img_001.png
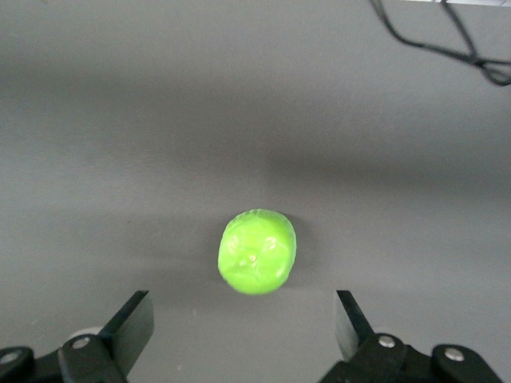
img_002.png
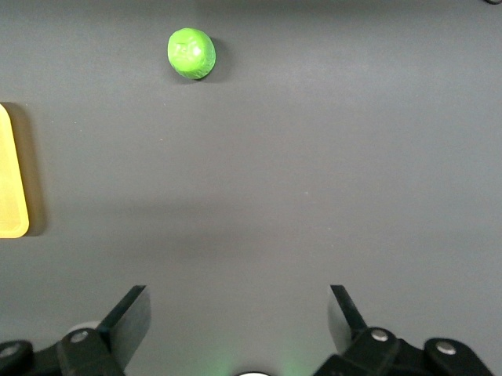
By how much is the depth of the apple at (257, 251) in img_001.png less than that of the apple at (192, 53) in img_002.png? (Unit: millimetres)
224 mm
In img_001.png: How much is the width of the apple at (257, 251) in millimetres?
~61 mm
